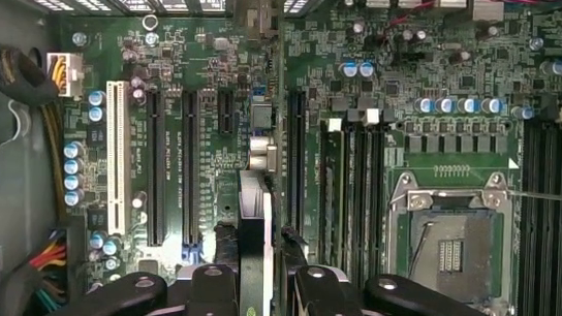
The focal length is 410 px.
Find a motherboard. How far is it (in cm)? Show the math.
Location: (379, 129)
Edge pixels: (66, 151), (525, 164)
Apparent size = √((525 - 66)² + (164 - 151)²) = 459 px
Real size ≈ 27.2 cm
Depth = focal length · real size / apparent size = 410 · 27.2 / 459 = 24.3 cm
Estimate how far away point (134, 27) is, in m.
0.236
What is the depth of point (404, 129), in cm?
24.1
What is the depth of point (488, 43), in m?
0.240
